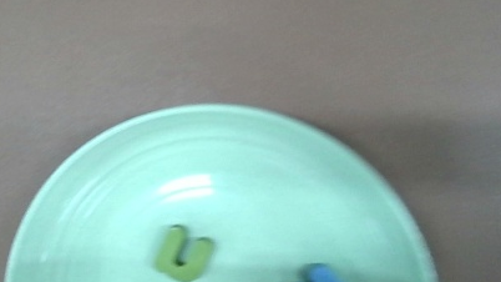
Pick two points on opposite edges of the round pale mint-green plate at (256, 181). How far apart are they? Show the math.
True span ≈ 19.0 cm
Edges: (16, 236), (435, 280)
Apparent span = sqrt((435 - 16)^2 + (280 - 236)^2) = 421 px
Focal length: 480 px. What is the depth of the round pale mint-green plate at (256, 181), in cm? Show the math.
Depth = focal length * true span / apparent span = 480 * 19.0 / 421 = 21.7 cm
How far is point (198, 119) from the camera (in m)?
0.219
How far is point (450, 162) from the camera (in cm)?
22.4
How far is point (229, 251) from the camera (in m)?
0.239
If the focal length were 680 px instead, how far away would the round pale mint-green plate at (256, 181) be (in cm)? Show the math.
Depth = focal length * true span / apparent span = 680 * 19.0 / 421 = 30.7 cm
